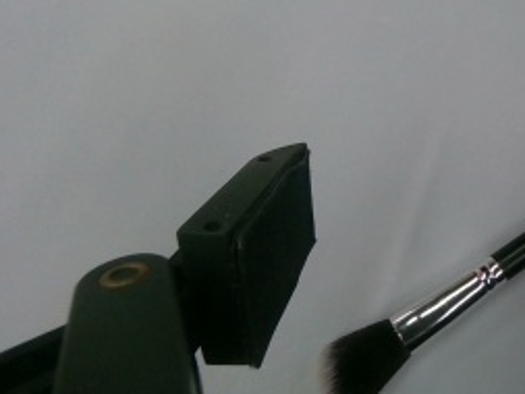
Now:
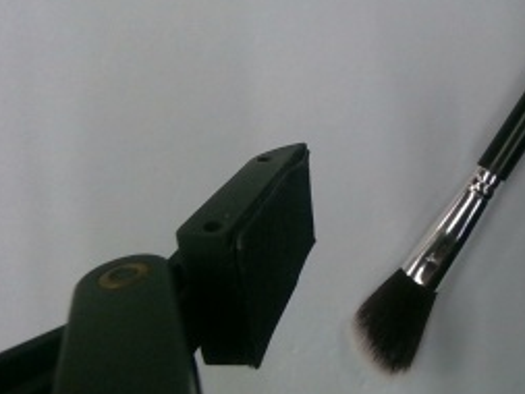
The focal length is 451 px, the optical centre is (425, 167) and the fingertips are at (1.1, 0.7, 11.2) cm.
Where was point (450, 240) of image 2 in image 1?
[443, 311]
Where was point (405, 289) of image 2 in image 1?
[386, 337]
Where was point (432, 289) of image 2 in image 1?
[409, 350]
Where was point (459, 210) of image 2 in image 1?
[459, 288]
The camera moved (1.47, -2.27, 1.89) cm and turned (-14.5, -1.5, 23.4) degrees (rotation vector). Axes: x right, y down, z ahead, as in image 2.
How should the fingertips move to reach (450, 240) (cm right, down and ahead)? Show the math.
Same point in image 1: (443, 311)
Lens distortion: small
With the camera's turn undone = (443, 311) rotated by (14.5, 1.5, -23.4) degrees = (485, 175)
Shift in y = 175 − 240 = -65 px
Pixels from centre = 175 − 167 = 8 px
Depth = (focal length × move down − pixels from centre × move ahead) / shift = (451 × (-2.27) − 8 × 1.89) / (-65) = (-1023.77 − 15.12) / (-65) = -1038.89 / (-65) = 16.0 cm
Right of the camera = (x − centre x) × depth / focal length = (450 − 425) × 16.0 / 451 = 0.9 cm
Down from the camera = (y − centre y) × depth / focal length = (240 − 167) × 16.0 / 451 = 2.6 cm
From the fingertips = (right, down, depth) − fingertips = (0.9, 2.6, 16.0) − (1.1, 0.7, 11.2) = (-0.2, 1.9, 4.8) cm
Between the fingers? no
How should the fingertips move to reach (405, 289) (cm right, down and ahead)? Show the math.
Same point in image 1: (386, 337)
Lens distortion: small
With the camera's turn undone = (386, 337) rotated by (14.5, 1.5, -23.4) degrees = (444, 218)
Shift in y = 218 − 289 = -71 px
Pixels from centre = 218 − 167 = 51 px
Depth = (focal length × move down − pixels from centre × move ahead) / shift = (451 × (-2.27) − 51 × 1.89) / (-71) = (-1023.77 − 96.39) / (-71) = -1120.16 / (-71) = 15.8 cm
Right of the camera = (x − centre x) × depth / focal length = (405 − 425) × 15.8 / 451 = -0.7 cm
Down from the camera = (y − centre y) × depth / focal length = (289 − 167) × 15.8 / 451 = 4.3 cm
From the fingertips = (right, down, depth) − fingertips = (-0.7, 4.3, 15.8) − (1.1, 0.7, 11.2) = (-1.8, 3.6, 4.6) cm
Between the fingers? no
